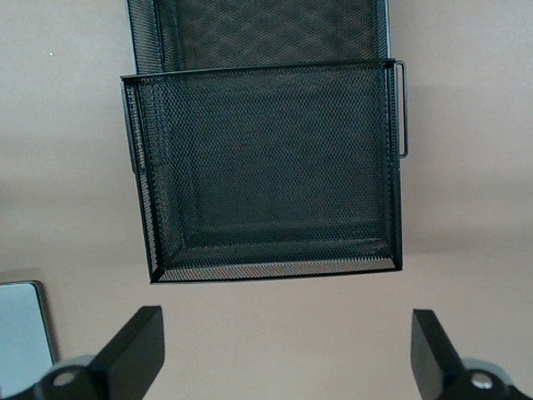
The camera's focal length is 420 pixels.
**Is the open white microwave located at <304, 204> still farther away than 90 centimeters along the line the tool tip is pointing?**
This photo doesn't show any open white microwave.

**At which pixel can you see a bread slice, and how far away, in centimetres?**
This photo doesn't show any bread slice.

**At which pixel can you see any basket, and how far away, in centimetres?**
<262, 120>, 53 centimeters

